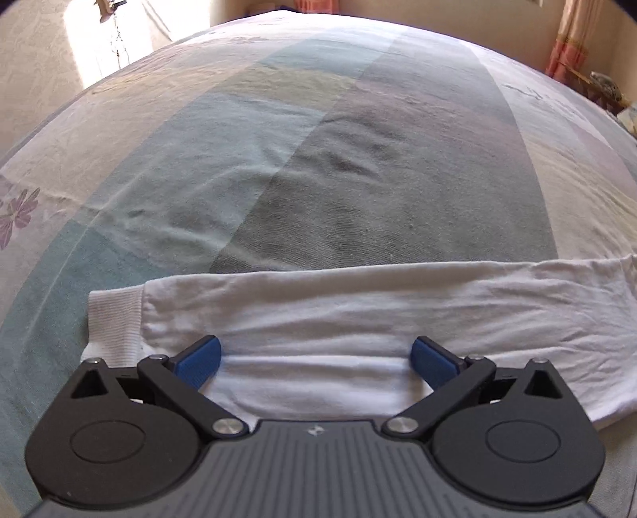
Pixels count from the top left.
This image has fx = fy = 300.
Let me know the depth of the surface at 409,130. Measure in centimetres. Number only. 27.0
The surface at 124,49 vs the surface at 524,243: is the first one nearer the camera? no
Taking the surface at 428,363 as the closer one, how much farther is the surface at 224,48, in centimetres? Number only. 36.1
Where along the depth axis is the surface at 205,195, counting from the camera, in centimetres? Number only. 20.8
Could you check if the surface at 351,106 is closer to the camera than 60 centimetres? yes
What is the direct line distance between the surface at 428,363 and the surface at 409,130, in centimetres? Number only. 24.1
